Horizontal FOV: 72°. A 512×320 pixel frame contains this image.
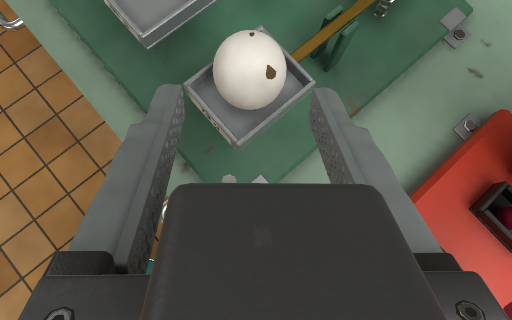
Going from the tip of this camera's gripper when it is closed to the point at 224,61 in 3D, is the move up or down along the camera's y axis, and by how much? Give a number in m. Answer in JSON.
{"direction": "up", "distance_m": 0.025}

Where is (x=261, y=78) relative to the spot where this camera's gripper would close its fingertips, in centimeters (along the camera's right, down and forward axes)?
(0.7, -1.6, 2.0)

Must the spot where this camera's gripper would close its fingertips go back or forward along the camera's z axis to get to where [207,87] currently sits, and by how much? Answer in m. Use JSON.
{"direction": "forward", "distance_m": 0.069}

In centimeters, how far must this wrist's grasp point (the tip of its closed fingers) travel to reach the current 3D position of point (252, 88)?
2.6

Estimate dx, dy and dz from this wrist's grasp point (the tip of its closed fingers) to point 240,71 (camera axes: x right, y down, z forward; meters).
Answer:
(-0.004, -0.019, 0.018)

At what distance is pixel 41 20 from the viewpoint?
323mm

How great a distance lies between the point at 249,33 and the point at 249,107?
4.1cm

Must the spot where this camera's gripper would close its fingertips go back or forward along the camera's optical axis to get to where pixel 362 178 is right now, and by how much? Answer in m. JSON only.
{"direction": "back", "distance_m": 0.059}

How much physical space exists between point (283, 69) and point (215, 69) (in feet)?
0.123

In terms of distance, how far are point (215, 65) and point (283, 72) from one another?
38 mm

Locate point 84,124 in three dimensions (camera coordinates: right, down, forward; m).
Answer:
(-0.574, -0.119, 1.184)

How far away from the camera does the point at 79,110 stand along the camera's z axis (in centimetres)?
119.4

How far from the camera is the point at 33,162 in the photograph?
1.148 m

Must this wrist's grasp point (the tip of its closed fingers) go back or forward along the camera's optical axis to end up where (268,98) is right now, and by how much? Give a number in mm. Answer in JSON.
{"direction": "forward", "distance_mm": 34}

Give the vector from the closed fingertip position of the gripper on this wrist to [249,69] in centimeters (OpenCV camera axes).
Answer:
(0.1, -2.0, 1.7)

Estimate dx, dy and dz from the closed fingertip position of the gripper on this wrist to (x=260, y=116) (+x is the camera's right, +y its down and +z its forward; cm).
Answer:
(0.7, -0.2, 6.7)

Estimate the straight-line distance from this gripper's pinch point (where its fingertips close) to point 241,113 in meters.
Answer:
0.067

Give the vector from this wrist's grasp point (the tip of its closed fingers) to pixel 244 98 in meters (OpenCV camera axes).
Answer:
(-0.002, -0.007, 0.029)

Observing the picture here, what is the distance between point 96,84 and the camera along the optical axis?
12.27 inches

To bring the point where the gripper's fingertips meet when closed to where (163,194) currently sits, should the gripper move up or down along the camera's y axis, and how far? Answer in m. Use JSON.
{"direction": "down", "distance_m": 0.038}
